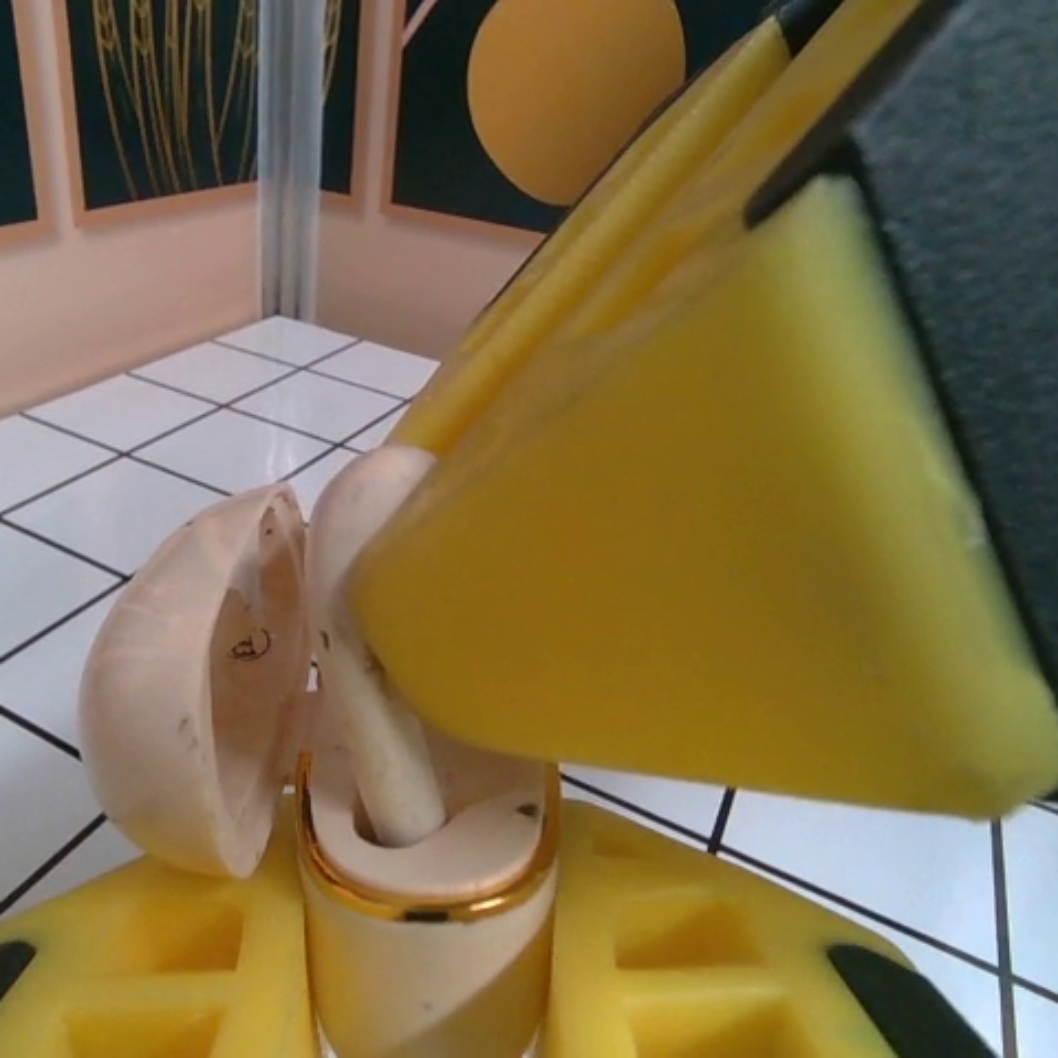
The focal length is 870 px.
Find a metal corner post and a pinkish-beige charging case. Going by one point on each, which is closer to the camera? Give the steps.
Metal corner post: pixel (287, 157), depth ≈ 80.0 cm
Pinkish-beige charging case: pixel (422, 937), depth ≈ 6.2 cm
Depths: 6.2 < 80.0
Closer: pinkish-beige charging case
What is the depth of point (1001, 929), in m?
0.31
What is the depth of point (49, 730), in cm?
35.4
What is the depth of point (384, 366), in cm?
73.6
